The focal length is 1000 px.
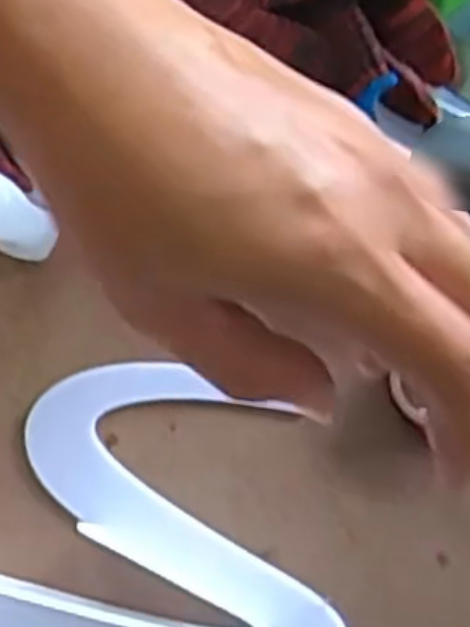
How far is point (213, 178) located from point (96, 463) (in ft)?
0.828

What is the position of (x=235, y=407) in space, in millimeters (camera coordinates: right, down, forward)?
(0, 42, 461)

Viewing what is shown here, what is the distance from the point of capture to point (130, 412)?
1.523 feet

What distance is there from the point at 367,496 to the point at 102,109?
0.266 metres

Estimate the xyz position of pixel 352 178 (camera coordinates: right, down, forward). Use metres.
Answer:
(0.029, -0.033, 0.242)

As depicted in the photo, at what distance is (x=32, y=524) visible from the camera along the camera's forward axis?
0.455 meters

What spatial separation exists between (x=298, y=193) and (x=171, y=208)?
0.030m

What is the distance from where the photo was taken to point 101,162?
0.236 meters

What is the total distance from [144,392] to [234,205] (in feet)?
0.798

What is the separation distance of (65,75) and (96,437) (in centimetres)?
25.5

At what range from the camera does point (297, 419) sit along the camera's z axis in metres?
0.456

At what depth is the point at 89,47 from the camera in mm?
233

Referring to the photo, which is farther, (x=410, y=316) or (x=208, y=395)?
(x=208, y=395)

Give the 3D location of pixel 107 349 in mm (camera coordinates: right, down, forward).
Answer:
(-59, 16, 468)

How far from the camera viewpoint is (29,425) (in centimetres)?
46.5

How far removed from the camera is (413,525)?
1.454 feet

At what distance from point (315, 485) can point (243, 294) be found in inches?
8.77

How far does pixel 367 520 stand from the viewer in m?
0.447

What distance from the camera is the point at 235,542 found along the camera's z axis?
44.7cm

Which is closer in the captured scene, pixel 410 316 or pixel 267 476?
pixel 410 316
